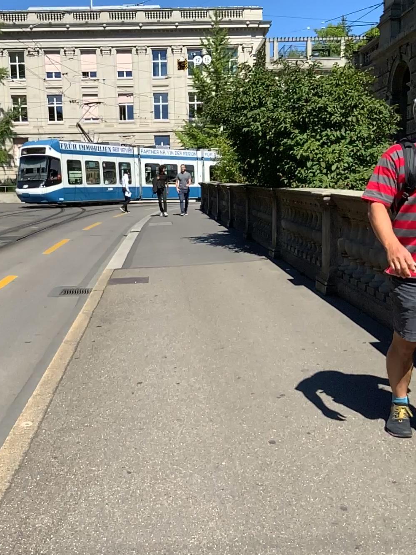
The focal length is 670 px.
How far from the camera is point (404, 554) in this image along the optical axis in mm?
2315

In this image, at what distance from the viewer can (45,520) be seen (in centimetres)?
260

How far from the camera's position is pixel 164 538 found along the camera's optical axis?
8.02ft

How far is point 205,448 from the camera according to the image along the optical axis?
128 inches

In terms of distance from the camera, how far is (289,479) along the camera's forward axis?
9.50 ft

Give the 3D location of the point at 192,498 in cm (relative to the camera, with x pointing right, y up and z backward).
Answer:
(-7, -91, -275)

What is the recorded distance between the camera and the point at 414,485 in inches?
110

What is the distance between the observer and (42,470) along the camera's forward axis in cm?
306

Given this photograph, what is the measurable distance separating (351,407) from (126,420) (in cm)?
126

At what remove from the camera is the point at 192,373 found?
14.7ft

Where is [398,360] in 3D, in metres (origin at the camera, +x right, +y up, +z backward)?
(1.06, -0.47, -3.76)

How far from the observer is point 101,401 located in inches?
155

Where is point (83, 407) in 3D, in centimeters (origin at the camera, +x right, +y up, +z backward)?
(-73, -76, -383)
